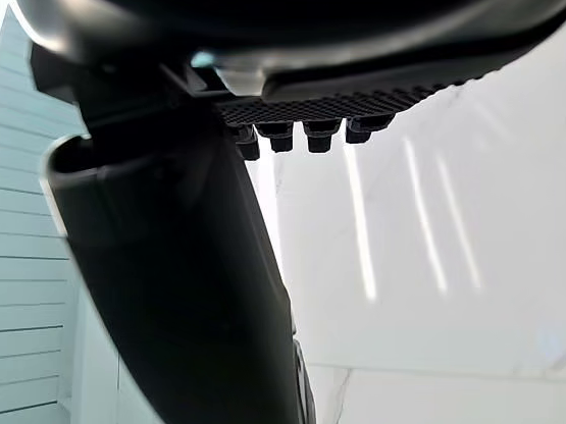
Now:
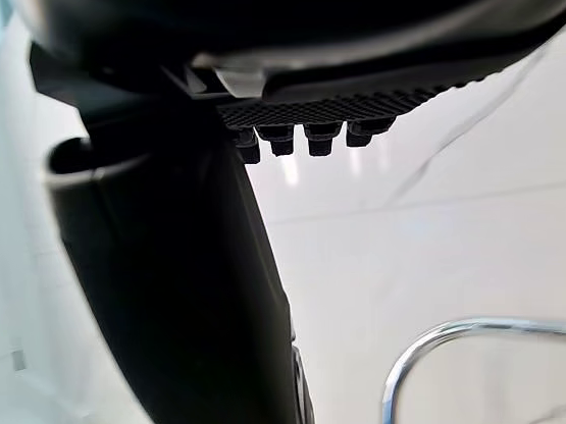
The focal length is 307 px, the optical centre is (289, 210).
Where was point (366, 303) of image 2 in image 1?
out of view
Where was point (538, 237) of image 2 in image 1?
out of view
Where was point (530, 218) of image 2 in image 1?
out of view
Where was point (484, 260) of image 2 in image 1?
out of view
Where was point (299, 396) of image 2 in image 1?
on the gripper
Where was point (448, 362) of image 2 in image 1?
out of view
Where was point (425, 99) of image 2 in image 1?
on the gripper
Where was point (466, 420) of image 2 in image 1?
out of view
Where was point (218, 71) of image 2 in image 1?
on the gripper
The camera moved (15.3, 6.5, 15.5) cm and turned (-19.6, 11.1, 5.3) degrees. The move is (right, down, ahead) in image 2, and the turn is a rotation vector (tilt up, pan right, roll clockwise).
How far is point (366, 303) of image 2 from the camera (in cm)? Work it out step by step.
In image 1: out of view, so can't triangulate
Depth by eye ≈ 48.5 cm
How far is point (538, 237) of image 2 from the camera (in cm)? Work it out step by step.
In image 1: out of view, so can't triangulate
Depth by eye ≈ 34.3 cm
